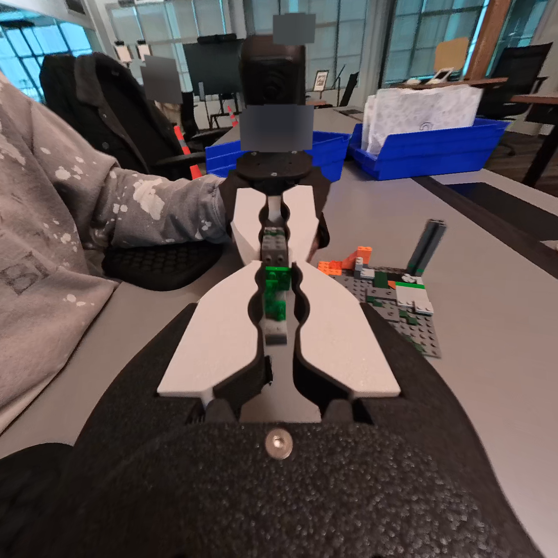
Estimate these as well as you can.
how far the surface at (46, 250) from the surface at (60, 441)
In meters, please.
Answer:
Approximately 0.182 m.
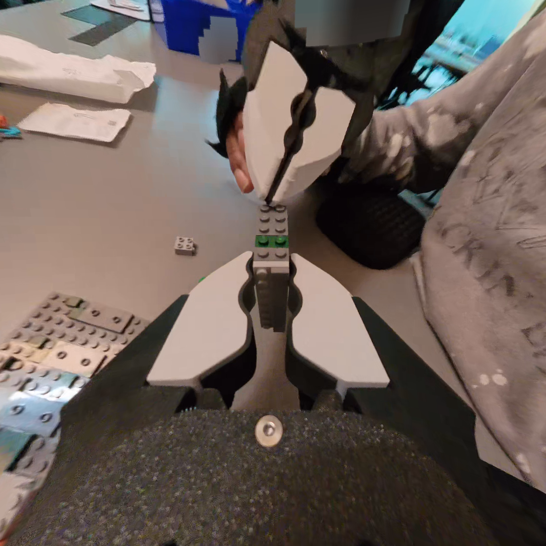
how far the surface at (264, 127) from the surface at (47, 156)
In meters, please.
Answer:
Approximately 0.300 m.
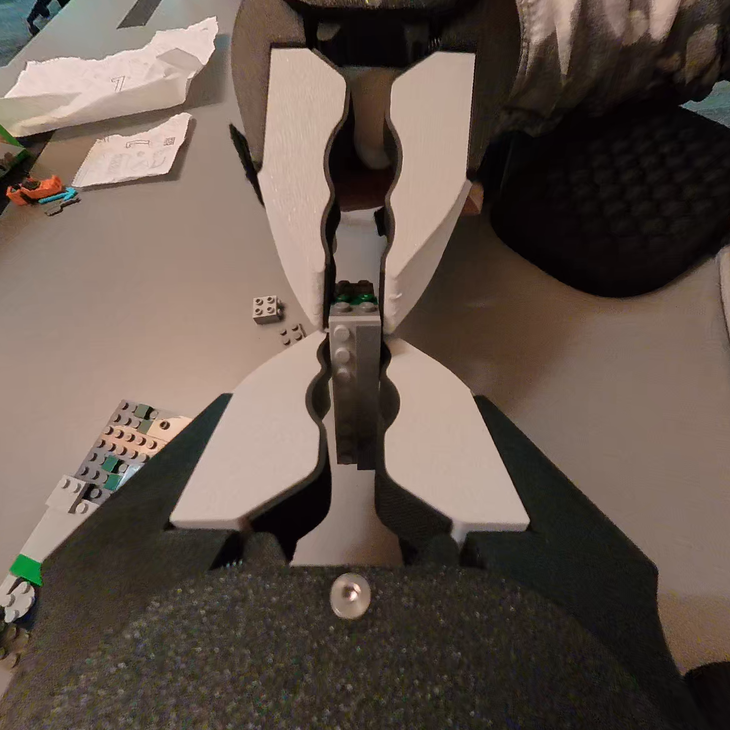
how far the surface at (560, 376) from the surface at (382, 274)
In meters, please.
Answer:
Approximately 0.139 m.
